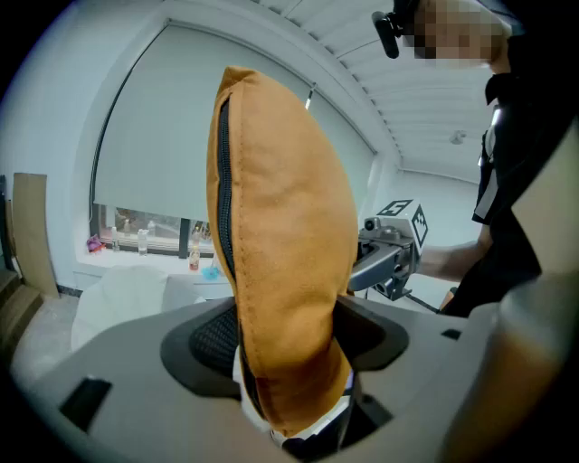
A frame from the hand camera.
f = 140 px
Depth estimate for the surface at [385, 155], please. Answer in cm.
210.1 cm.
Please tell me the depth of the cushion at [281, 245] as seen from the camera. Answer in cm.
6.7 cm.
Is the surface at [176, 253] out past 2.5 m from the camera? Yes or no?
No.
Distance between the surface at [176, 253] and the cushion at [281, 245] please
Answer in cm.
148.6 cm.
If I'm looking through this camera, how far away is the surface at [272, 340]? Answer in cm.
6.3 cm.
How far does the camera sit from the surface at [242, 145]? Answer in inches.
2.3 in.
